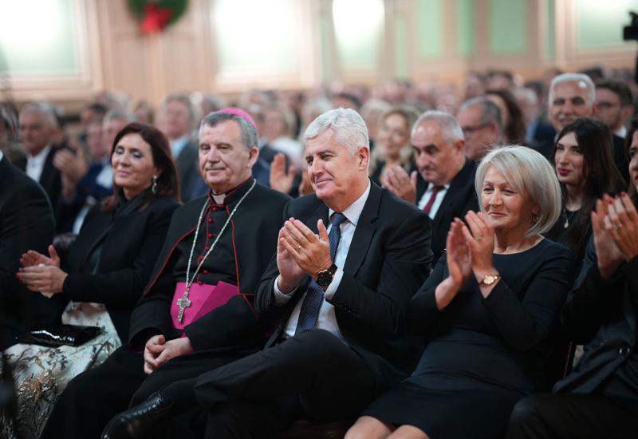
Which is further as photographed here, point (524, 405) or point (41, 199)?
point (41, 199)

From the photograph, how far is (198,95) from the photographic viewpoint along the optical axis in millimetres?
9688

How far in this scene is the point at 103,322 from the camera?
3.52 metres

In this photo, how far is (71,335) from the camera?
3.30 metres

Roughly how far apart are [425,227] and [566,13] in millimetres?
10753

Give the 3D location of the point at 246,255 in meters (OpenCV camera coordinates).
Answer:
(-0.28, 0.14, 3.14)

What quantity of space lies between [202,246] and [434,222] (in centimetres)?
105

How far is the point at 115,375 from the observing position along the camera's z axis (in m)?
3.10

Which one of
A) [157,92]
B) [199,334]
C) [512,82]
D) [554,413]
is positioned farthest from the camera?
[157,92]

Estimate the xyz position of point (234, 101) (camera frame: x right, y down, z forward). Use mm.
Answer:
(-1242, -1736, 12055)

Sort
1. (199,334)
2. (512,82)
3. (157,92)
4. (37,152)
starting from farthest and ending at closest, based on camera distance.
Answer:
1. (157,92)
2. (512,82)
3. (37,152)
4. (199,334)

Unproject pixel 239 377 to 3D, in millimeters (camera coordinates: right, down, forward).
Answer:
(-239, 477, 2463)

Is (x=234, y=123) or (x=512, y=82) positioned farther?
(x=512, y=82)

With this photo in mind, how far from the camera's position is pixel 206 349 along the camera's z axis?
299cm

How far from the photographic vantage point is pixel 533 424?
222 centimetres

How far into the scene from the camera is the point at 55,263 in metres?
3.56

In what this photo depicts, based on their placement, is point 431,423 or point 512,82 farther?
point 512,82

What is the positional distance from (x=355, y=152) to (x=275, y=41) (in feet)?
33.3

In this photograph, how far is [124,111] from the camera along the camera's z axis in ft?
19.5

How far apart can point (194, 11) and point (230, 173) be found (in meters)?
8.89

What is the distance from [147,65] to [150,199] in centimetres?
799

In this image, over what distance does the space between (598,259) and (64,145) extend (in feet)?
14.2

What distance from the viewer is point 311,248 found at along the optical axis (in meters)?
2.52
